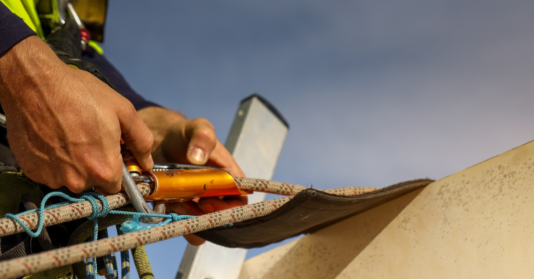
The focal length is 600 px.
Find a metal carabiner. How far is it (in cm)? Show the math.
Location: (133, 188)
Endpoints: (121, 139), (153, 223)
Size in the image = √((153 − 121)² + (223 − 139)²) = 90 px
Real size ≈ 7.8 cm
Distance from the camera = focal length × real size ÷ size in the image = 600 × 7.8 ÷ 90 = 52.0 cm
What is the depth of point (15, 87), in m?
0.489
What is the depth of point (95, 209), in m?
0.488
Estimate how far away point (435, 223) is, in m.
0.599
